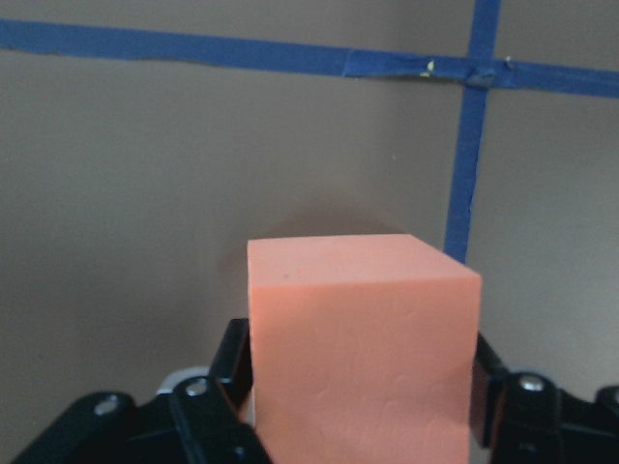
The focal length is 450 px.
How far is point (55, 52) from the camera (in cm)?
15.0
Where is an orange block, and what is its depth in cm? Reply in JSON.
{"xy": [364, 319], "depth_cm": 11.6}
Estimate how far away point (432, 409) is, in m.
0.123
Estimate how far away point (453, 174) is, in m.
0.176
